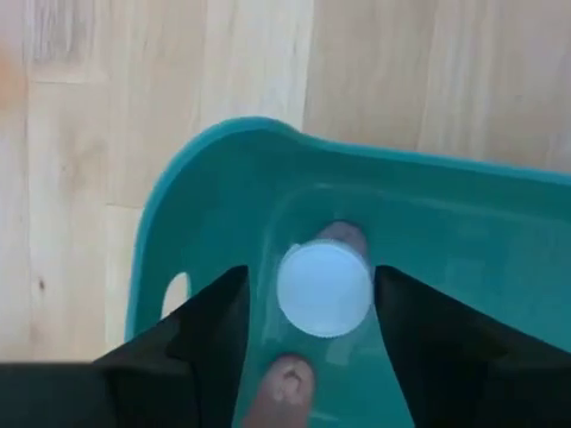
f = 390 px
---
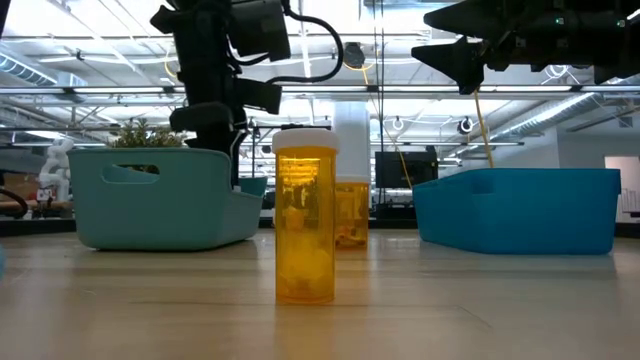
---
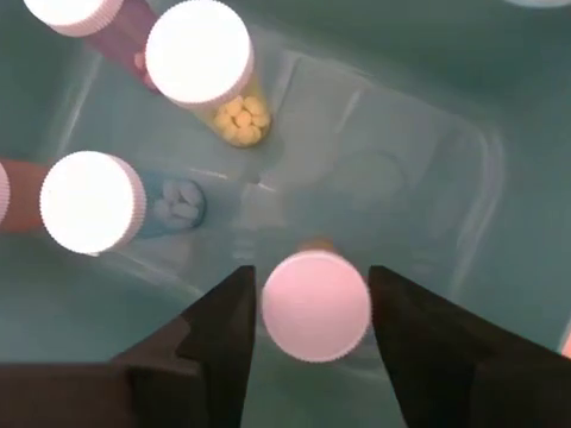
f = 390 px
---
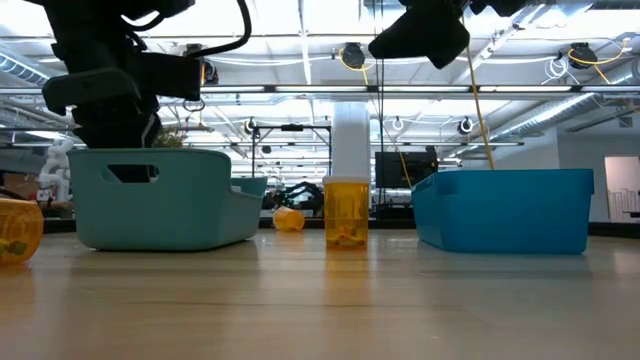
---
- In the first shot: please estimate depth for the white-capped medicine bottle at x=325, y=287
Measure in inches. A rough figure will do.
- 4 in
